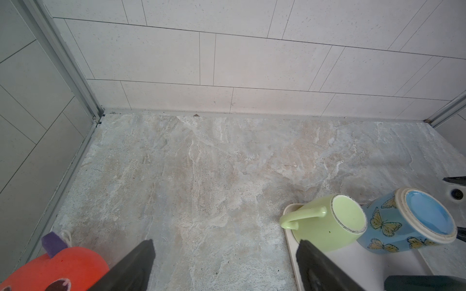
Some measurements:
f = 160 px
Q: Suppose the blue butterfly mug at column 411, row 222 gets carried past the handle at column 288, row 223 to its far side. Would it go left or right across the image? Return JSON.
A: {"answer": "left"}
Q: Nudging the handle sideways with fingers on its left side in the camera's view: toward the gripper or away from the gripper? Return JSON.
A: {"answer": "away from the gripper"}
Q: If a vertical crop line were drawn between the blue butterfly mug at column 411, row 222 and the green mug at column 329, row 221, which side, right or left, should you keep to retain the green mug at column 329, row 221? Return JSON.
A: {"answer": "left"}
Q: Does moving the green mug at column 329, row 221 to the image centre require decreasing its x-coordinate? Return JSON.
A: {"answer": "yes"}
